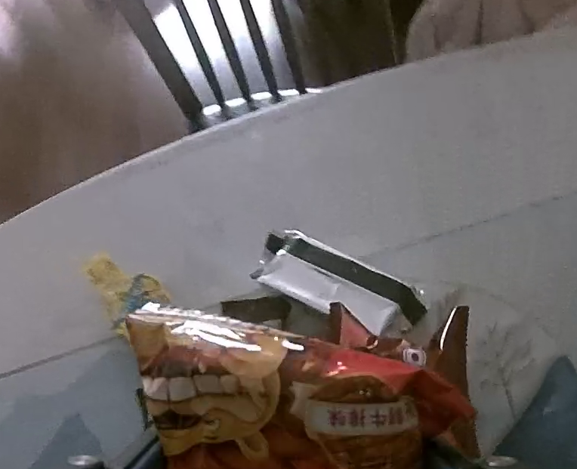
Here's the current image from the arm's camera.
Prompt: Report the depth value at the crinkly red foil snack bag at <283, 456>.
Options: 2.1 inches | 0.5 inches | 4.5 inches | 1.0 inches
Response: 4.5 inches

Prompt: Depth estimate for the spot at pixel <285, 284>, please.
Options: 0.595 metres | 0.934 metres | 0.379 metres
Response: 0.379 metres

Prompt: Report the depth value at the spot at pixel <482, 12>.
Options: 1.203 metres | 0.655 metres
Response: 0.655 metres

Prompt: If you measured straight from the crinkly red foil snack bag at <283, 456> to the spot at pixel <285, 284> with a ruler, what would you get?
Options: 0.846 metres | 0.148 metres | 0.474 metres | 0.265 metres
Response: 0.265 metres

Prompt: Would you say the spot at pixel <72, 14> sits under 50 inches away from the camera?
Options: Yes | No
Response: No

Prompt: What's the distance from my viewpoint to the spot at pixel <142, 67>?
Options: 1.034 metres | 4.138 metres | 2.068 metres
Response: 2.068 metres

